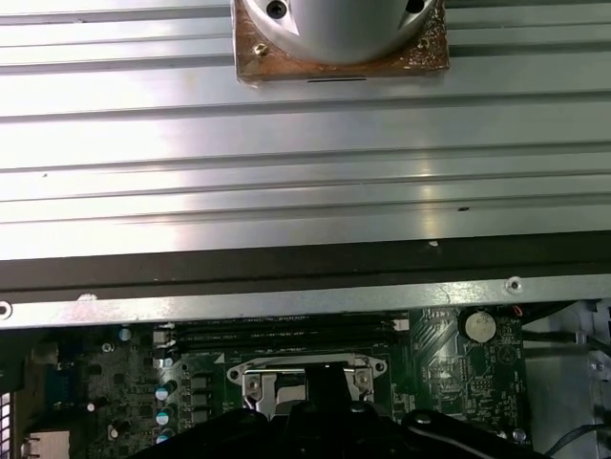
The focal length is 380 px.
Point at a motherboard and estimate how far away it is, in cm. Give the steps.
Pixel: (138, 382)
Edges: (45, 390), (525, 376)
Size in pixels = √((525 − 45)² + (390 − 376)²) = 480 px
Actual size ≈ 30.6 cm
Depth = focal length × actual size ÷ size in pixels = 380 × 30.6 ÷ 480 = 24.2 cm
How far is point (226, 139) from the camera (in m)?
0.28
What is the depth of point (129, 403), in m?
0.24
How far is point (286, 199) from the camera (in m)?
0.28
